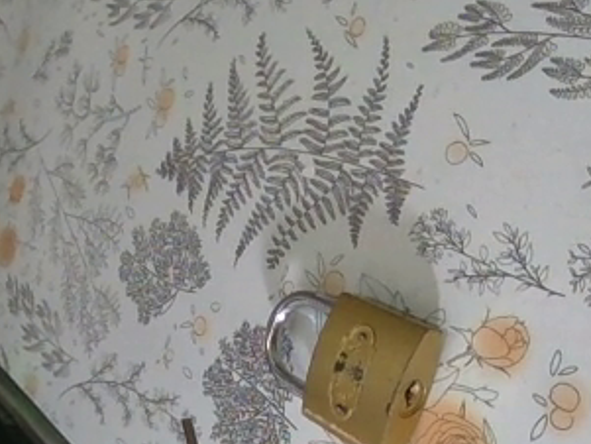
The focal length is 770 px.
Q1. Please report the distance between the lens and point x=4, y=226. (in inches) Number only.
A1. 20

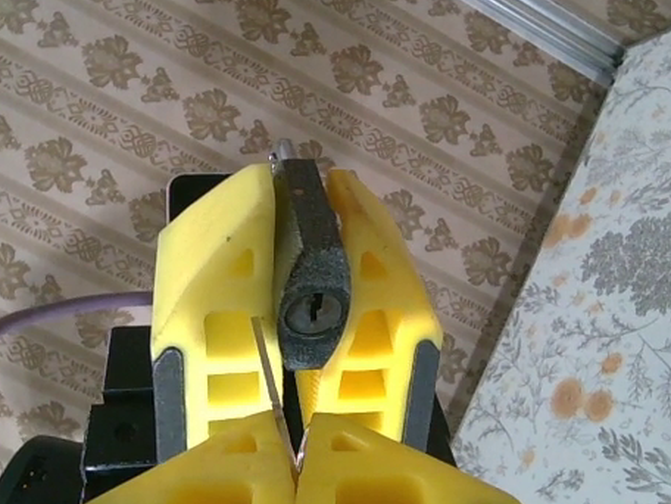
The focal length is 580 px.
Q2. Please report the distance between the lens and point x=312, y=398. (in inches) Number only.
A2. 5

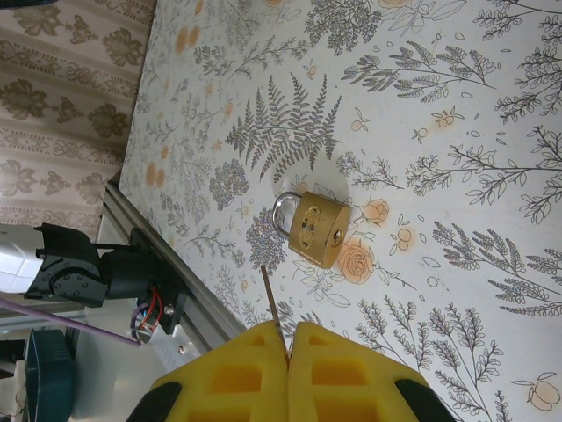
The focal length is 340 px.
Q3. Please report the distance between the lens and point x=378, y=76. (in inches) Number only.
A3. 9

